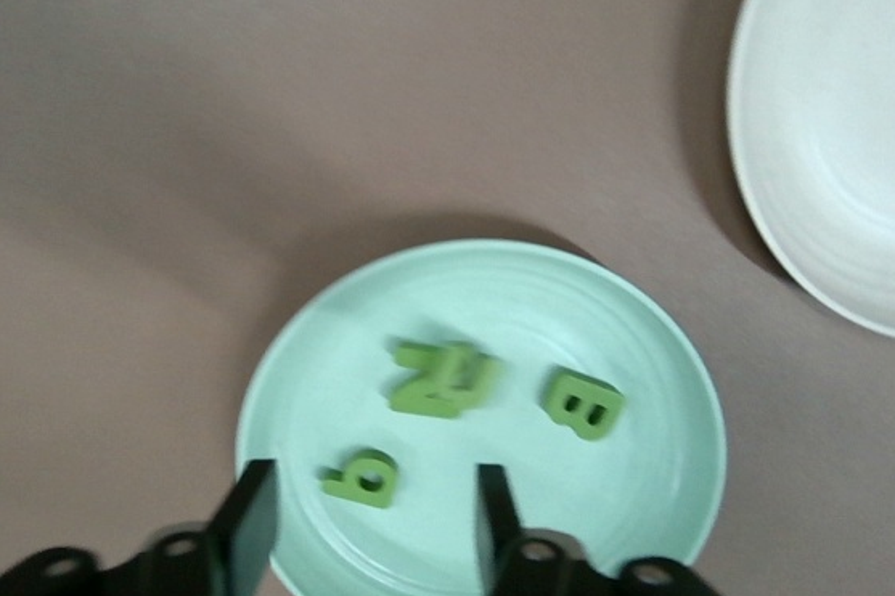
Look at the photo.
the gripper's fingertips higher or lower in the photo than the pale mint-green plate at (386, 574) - higher
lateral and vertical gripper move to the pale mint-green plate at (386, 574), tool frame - left: 0.3cm, down: 8.4cm
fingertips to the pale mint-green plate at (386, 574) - 14.1cm
